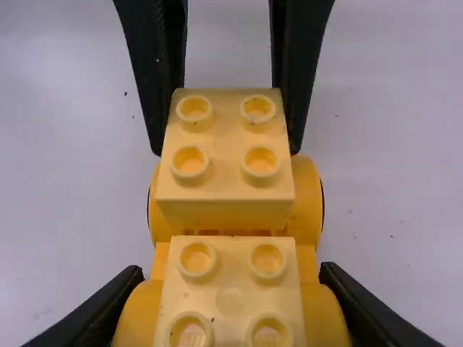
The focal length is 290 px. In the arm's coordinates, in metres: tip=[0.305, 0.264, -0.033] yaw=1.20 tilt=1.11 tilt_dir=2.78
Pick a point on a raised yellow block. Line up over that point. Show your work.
Raised yellow block: at (226, 144)
Going straight down, the gripper lands at: (234, 280)
Error right in the picture ≈ -0.001 m
Error up in the picture ≈ 0.018 m
Picture right, in the arm's axes = (cos(yaw), sin(yaw)) = (cos(1.20), sin(1.20)) = (0.362, 0.932)
Picture up, in the arm's axes = (-sin(yaw), cos(yaw)) = (-0.932, 0.362)
Move = error right × picture right + error up × picture up = -0.001 × (0.362, 0.932) + 0.018 × (-0.932, 0.362) = (-0.017, 0.006) m
Target = tip + move = (0.305, 0.264) + (-0.017, 0.006) = (0.288, 0.270) m
Length of the move = √((-0.017)² + 0.006²) = 0.018 m
Lined up already (within 0.02 m)? 0.018 < 0.02, so yes
